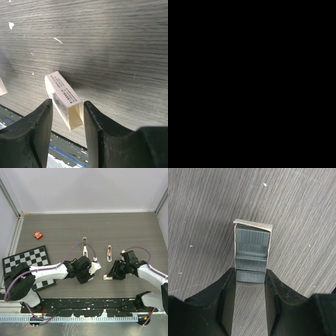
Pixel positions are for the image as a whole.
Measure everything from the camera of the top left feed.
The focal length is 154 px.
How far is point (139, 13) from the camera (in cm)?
8.8
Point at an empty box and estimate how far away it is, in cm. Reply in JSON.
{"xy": [64, 99], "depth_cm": 13.3}
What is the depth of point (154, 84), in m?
0.108
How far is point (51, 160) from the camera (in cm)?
39.8
